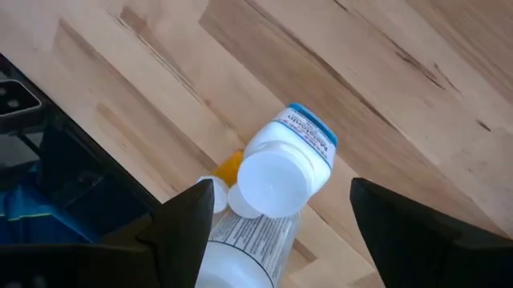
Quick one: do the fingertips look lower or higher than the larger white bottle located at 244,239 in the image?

In the image, the fingertips appear higher than the larger white bottle located at 244,239.

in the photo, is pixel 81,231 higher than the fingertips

No.

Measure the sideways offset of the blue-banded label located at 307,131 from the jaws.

That's 13 millimeters right.

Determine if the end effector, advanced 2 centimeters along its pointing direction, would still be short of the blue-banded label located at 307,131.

yes

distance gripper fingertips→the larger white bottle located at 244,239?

Around 68 millimeters, I'd say.

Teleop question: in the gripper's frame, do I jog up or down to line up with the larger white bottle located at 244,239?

Move down.

